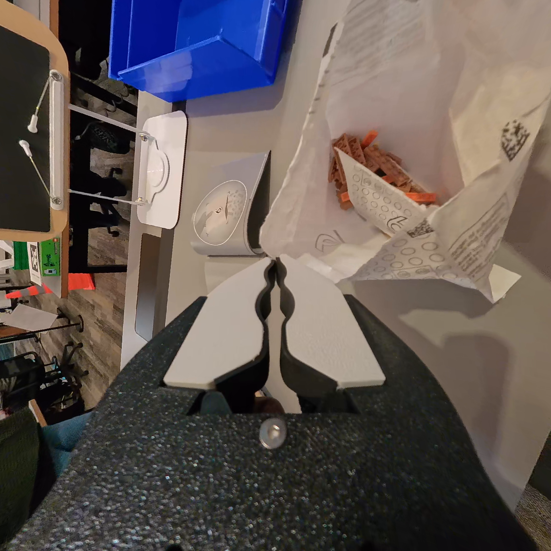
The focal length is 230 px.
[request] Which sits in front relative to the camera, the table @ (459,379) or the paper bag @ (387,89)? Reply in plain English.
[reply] Of the table @ (459,379) and the paper bag @ (387,89), the camera is closer to the paper bag.
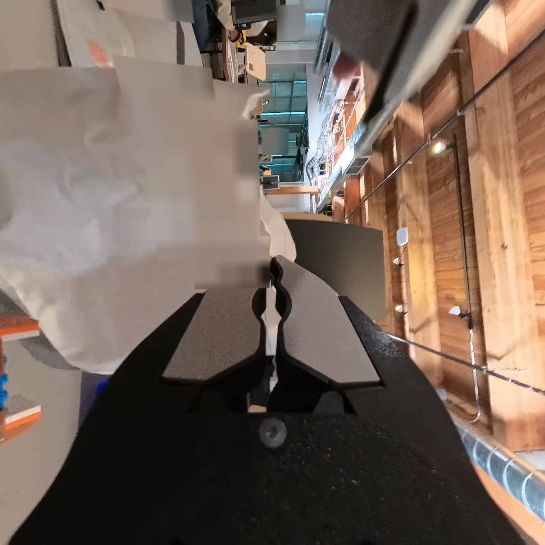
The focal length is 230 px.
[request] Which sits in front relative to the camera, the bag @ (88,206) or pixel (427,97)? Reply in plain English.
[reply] Of the bag @ (88,206) and pixel (427,97), the camera is closer to the bag @ (88,206).
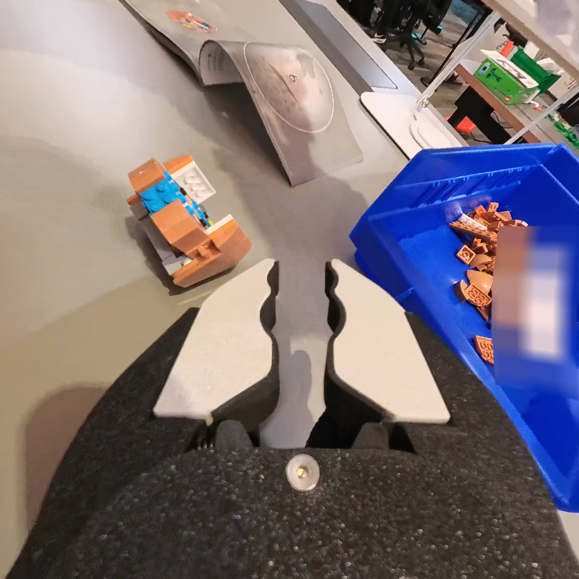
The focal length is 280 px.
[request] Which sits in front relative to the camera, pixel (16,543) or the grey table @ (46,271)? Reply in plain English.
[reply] Of pixel (16,543) and the grey table @ (46,271), the camera is closer to pixel (16,543).
